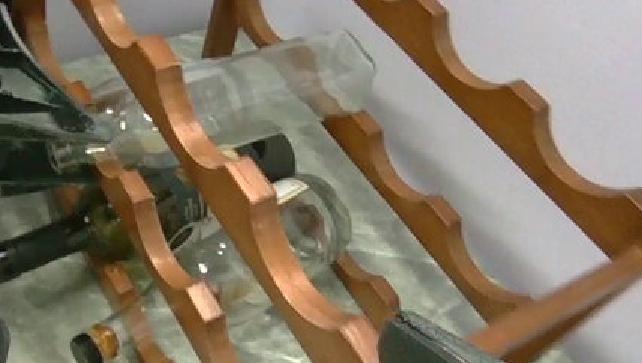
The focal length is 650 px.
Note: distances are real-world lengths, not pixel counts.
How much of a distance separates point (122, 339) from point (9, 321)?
0.094m

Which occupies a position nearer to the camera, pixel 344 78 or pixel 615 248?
pixel 615 248

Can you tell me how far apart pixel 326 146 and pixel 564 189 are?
0.357 metres

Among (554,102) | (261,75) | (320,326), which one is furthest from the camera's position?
(554,102)

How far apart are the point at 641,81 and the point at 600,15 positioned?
0.199ft

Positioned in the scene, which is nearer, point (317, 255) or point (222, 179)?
point (222, 179)

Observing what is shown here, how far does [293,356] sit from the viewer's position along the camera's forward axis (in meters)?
0.547

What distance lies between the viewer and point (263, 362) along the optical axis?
53.3 cm

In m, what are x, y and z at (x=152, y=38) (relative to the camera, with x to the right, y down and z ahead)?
(-0.091, -0.076, 0.346)

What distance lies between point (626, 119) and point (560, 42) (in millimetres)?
83

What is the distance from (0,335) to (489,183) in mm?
589

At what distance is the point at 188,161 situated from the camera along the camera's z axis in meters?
0.320

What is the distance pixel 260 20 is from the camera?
622 mm

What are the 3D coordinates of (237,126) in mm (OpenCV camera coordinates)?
(-64, -41, 496)

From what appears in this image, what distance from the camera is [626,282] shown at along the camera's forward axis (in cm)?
36.8

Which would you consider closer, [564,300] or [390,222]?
[564,300]

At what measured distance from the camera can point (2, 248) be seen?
42.6cm

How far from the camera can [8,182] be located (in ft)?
1.435

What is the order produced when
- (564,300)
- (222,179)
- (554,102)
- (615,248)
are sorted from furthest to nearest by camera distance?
(554,102) > (615,248) > (564,300) > (222,179)

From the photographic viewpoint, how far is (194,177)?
0.318m

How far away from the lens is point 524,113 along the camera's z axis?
42.5 cm

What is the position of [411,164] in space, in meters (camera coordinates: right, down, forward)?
(0.096, -0.017, 0.743)

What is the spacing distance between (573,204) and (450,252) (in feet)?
0.344
